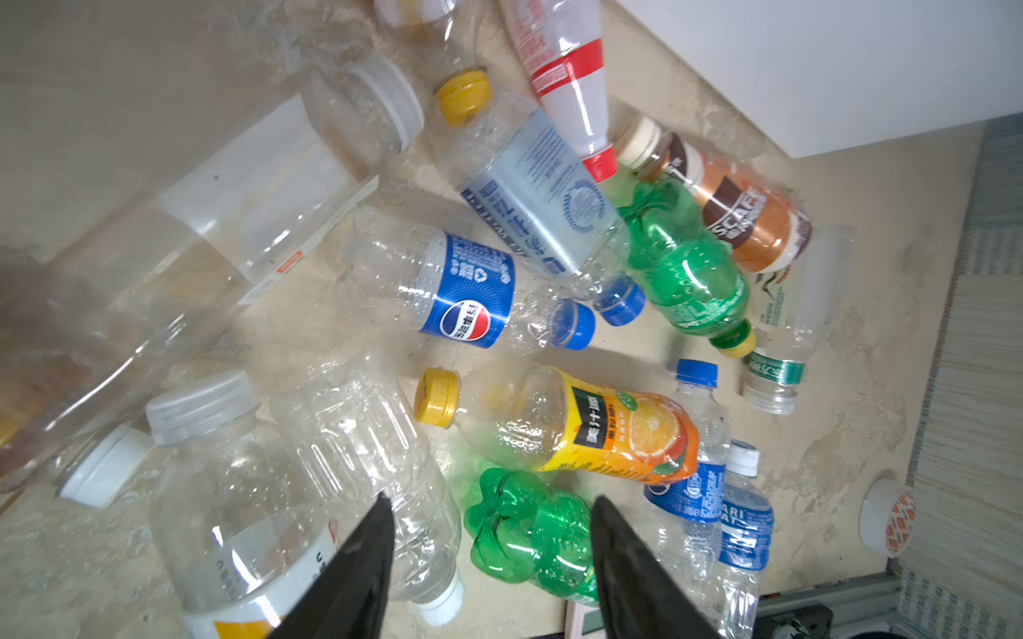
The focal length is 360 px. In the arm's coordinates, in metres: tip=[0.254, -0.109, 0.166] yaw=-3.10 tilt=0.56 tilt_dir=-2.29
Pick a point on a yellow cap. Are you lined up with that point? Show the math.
Yellow cap: pixel (438, 384)
Spot straight below the gripper: (405, 376)
Offset right in the picture ≈ 0.012 m
Offset up in the picture ≈ 0.003 m
Picture right, in the arm's axes = (cos(yaw), sin(yaw)) = (cos(-3.10), sin(-3.10)) = (-0.999, -0.042)
Picture up, in the arm's axes = (-sin(yaw), cos(yaw)) = (0.042, -0.999)
Move = offset right × picture right + offset up × picture up = 0.012 × (-0.999, -0.042) + 0.003 × (0.042, -0.999) = (-0.012, -0.004) m
Goal = tip + move = (0.254, -0.109) + (-0.012, -0.004) = (0.242, -0.113) m
Distance to move = √((-0.012)² + (-0.004)²) = 0.013 m
Lined up (within 0.02 m)? 0.013 < 0.02, so yes
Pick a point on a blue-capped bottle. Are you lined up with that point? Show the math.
Blue-capped bottle: pixel (424, 280)
Spot straight below the gripper: (405, 376)
Offset right in the picture ≈ 0.000 m
Offset up in the picture ≈ 0.058 m
Picture right, in the arm's axes = (cos(yaw), sin(yaw)) = (cos(-3.10), sin(-3.10)) = (-0.999, -0.042)
Picture up, in the arm's axes = (-sin(yaw), cos(yaw)) = (0.042, -0.999)
Move = offset right × picture right + offset up × picture up = 0.000 × (-0.999, -0.042) + 0.058 × (0.042, -0.999) = (0.002, -0.058) m
Goal = tip + move = (0.254, -0.109) + (0.002, -0.058) = (0.256, -0.167) m
Distance to move = √(0.002² + (-0.058)²) = 0.058 m
Lined up (within 0.02 m)? 0.058 ≥ 0.02, so no
